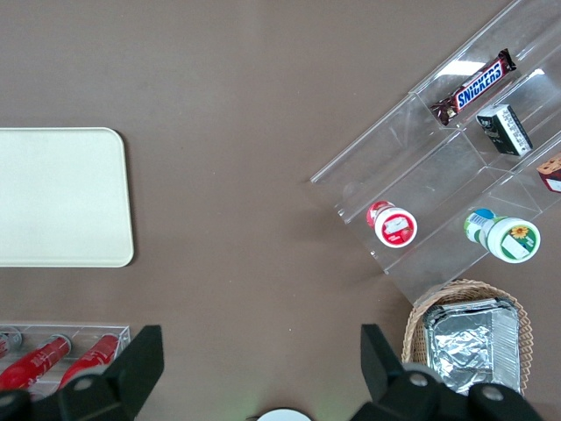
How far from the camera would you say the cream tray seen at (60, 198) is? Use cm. 62 cm.
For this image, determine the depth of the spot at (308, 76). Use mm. 566 mm.
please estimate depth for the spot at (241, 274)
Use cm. 64 cm.
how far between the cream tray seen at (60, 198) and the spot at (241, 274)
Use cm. 35 cm.
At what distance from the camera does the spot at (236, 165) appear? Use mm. 599 mm.
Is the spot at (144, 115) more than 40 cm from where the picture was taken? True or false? True.
